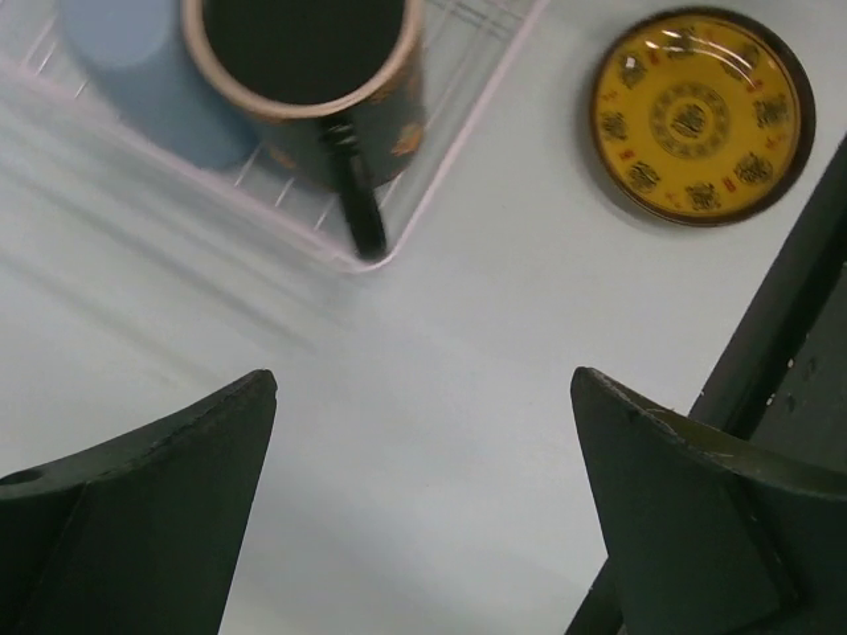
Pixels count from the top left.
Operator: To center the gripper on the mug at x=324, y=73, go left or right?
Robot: left
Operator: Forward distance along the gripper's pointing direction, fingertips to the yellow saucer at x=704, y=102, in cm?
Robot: ~25.1 cm
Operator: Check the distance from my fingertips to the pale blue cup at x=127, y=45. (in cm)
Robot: ~19.9 cm
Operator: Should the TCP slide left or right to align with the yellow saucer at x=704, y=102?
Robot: right
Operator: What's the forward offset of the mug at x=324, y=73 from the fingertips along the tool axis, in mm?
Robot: ~137 mm
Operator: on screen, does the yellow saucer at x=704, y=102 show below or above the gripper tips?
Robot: above
